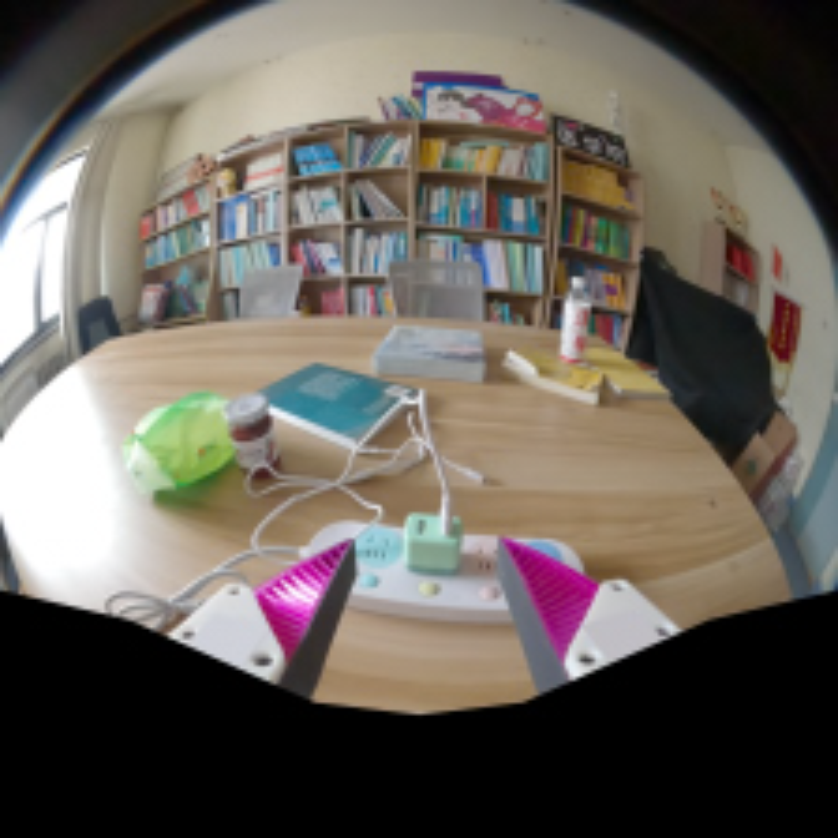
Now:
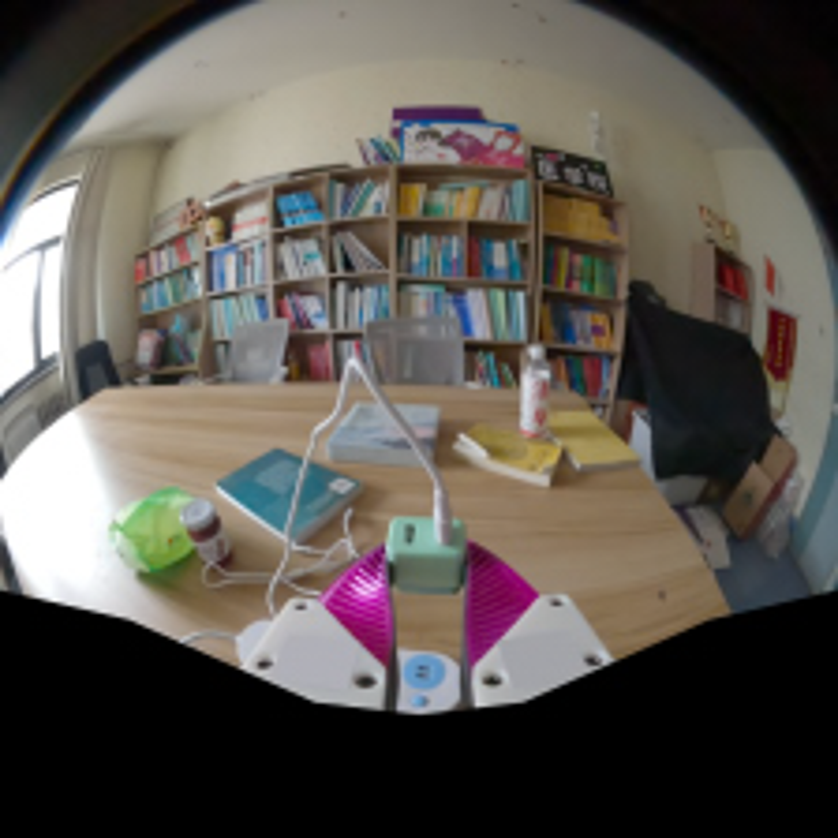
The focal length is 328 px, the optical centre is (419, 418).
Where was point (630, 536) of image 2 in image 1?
[676, 452]
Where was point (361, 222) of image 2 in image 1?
[379, 172]
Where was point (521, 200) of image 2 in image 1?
[541, 161]
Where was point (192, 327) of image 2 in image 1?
[199, 278]
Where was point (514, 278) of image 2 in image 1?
[532, 233]
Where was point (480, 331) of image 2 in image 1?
[497, 280]
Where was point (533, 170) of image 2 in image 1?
[553, 135]
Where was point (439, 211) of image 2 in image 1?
[459, 165]
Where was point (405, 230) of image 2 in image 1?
[425, 181]
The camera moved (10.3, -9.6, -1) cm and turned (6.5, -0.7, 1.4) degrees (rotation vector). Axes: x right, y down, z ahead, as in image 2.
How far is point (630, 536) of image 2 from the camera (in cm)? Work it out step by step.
Match in image 1: (676, 452)
Lens distortion: too large to triangulate
Depth ~ 42.0 cm
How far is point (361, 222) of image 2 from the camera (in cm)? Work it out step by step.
Match in image 1: (379, 172)
Lens distortion: too large to triangulate
Depth ~ 170.6 cm
